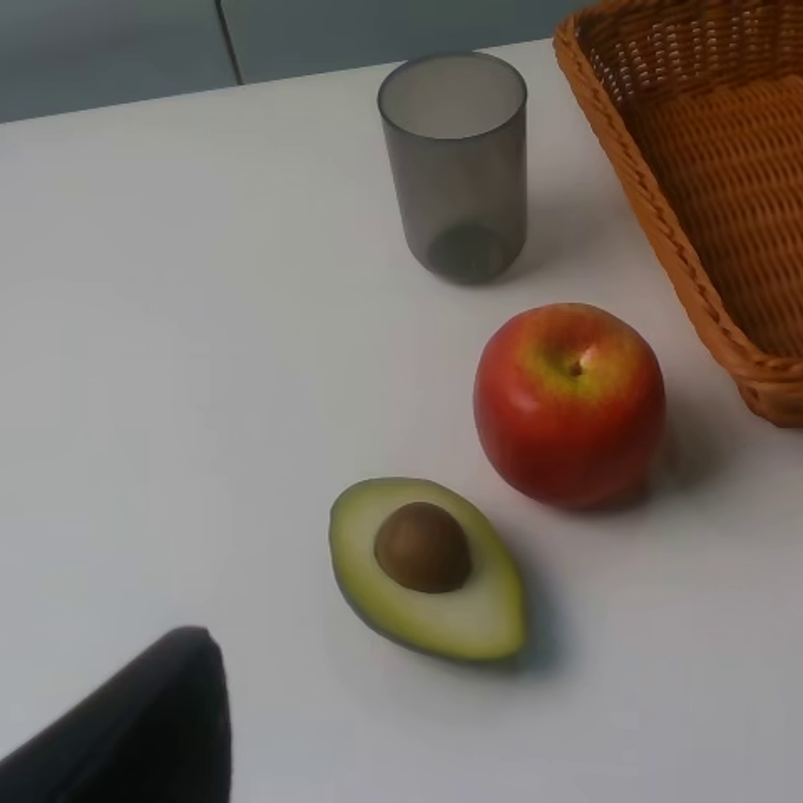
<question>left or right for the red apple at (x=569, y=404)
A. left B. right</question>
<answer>B.</answer>
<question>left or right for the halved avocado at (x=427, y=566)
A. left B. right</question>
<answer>A.</answer>
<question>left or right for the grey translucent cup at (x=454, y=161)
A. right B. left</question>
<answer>B.</answer>
